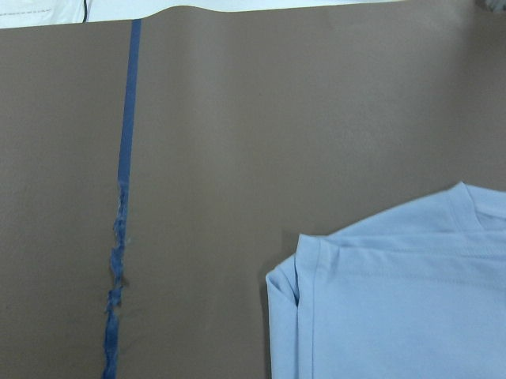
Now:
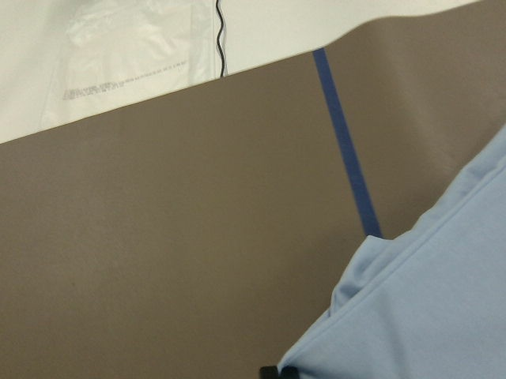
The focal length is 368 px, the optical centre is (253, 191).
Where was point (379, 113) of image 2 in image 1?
[163, 45]
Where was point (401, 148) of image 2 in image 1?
[169, 70]
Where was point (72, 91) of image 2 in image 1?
out of view
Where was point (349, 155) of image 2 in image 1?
[134, 70]
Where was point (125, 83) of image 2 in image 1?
out of view
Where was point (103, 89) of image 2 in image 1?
out of view
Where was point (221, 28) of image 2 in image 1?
out of view
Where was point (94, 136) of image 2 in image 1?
out of view
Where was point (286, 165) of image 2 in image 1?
[86, 70]
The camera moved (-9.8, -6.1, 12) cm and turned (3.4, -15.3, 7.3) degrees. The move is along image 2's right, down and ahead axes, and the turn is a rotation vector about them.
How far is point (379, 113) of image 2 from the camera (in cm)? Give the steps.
Match in image 1: (163, 45)
Lens distortion: small
Corrected for the turn = (163, 45) rotated by (-3.4, 15.3, -7.3) degrees = (248, 80)
Shift in x = 248 − 379 = -131 px
Pixels from centre = 248 − 253 = -5 px
Depth = (focal length × move right − pixels from centre × move ahead) ÷ shift = (368 × (-9.8) − (-5) × 12) ÷ (-131) = (-3606.4 − (-60)) ÷ (-131) = -3546.4 ÷ (-131) = 27.1 cm
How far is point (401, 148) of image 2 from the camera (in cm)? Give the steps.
Match in image 1: (169, 70)
Lens distortion: small
Corrected for the turn = (169, 70) rotated by (-3.4, 15.3, -7.3) degrees = (256, 102)
Shift in x = 256 − 401 = -145 px
Pixels from centre = 256 − 253 = 3 px
Depth = (focal length × move right − pixels from centre × move ahead) ÷ shift = (368 × (-9.8) − 3 × 12) ÷ (-145) = (-3606.4 − 36) ÷ (-145) = -3642.4 ÷ (-145) = 25.1 cm
